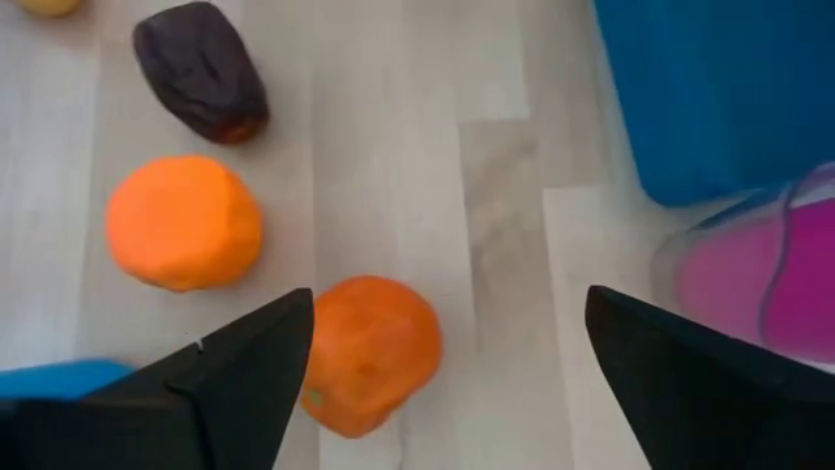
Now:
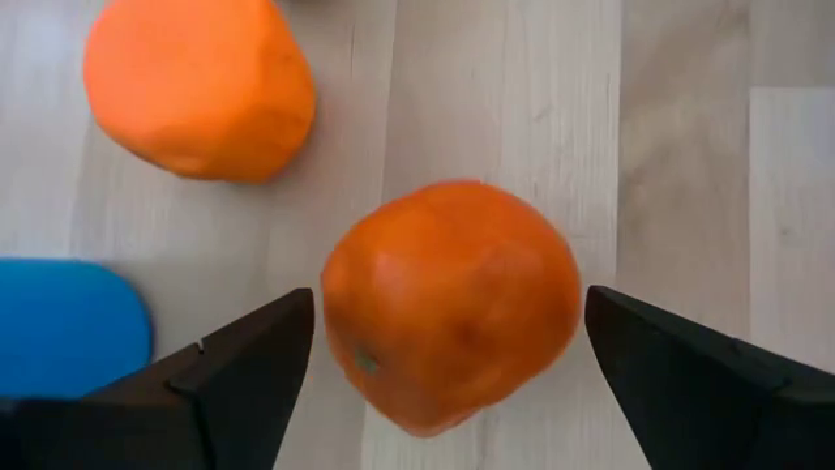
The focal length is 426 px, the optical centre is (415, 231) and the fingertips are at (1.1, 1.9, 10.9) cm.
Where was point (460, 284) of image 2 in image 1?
[363, 343]
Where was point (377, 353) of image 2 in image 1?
[324, 385]
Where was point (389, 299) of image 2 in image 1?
[327, 356]
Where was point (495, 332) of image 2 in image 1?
[386, 368]
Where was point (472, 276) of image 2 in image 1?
[370, 338]
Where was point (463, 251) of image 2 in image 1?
[364, 324]
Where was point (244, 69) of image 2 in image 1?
[217, 221]
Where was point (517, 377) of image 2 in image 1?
[406, 390]
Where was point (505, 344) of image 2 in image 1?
[393, 374]
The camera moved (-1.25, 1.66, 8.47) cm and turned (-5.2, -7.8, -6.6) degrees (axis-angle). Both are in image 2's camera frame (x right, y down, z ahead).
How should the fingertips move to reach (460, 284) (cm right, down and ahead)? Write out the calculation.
Same point in image 1: (363, 343)
Lens distortion: small
With the camera's turn undone = (363, 343) rotated by (5.2, 7.8, 6.6) degrees = (412, 299)
Shift in x = 412 − 460 = -48 px
Pixels from centre = 412 − 415 = -3 px
Depth = (focal length × move right − pixels from centre × move ahead) ÷ shift = (426 × (-1.25) − (-3) × 8.47) ÷ (-48) = (-532.5 − (-25.41)) ÷ (-48) = -507.09 ÷ (-48) = 10.6 cm
Right of the camera = (x − centre x) × depth ÷ focal length = (460 − 415) × 10.6 ÷ 426 = 1.1 cm
Down from the camera = (y − centre y) × depth ÷ focal length = (284 − 231) × 10.6 ÷ 426 = 1.3 cm
From the fingertips = (right, down, depth) − fingertips = (1.1, 1.3, 10.6) − (1.1, 1.9, 10.9) = (0.0, -0.6, -0.3) cm
Would the fingertips close on that exact spot? yes
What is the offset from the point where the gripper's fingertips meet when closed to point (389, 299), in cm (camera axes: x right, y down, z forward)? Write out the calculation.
Same point in image 1: (327, 356)
Lens distortion: small, but there's too little parallax to triangulate reliably
Estimated depth ≈ 10.0 cm
Right of the camera = (x − centre x) × depth ÷ focal length = (389 − 415) × 10.0 ÷ 426 = -0.6 cm
Down from the camera = (y − centre y) × depth ÷ focal length = (299 − 231) × 10.0 ÷ 426 = 1.6 cm
From the fingertips = (right, down, depth) − fingertips = (-0.6, 1.6, 10.0) − (1.1, 1.9, 10.9) = (-1.7, -0.3, -0.9) cm
Would the fingertips close on that exact spot? yes
